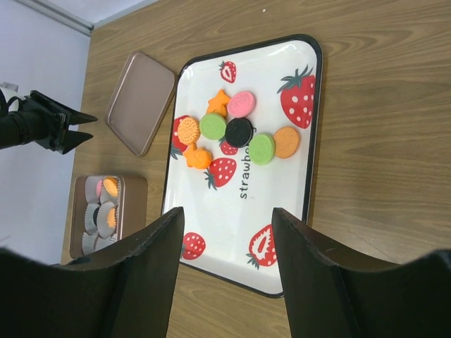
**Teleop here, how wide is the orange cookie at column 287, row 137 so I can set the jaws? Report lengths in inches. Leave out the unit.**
1.3

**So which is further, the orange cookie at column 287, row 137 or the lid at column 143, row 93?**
lid

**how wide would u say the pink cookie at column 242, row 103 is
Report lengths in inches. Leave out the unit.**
1.7

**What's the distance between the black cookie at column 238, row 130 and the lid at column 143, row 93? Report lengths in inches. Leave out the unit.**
11.1

